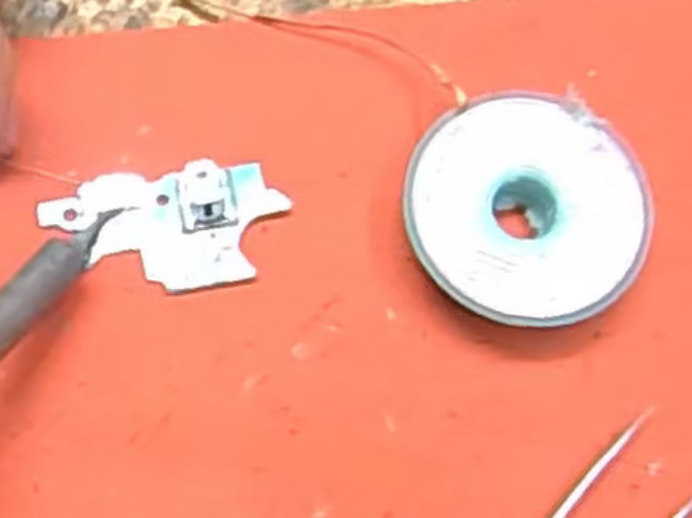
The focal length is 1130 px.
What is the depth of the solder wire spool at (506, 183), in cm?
21.2
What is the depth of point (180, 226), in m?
0.21
